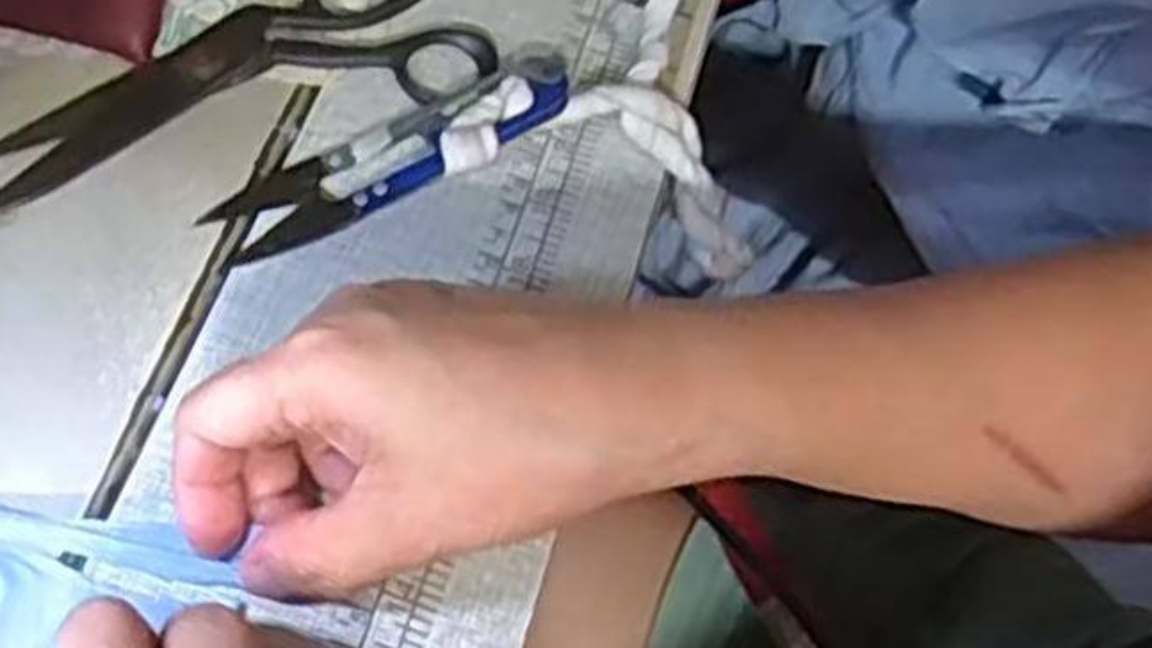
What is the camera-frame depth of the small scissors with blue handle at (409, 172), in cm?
40.6
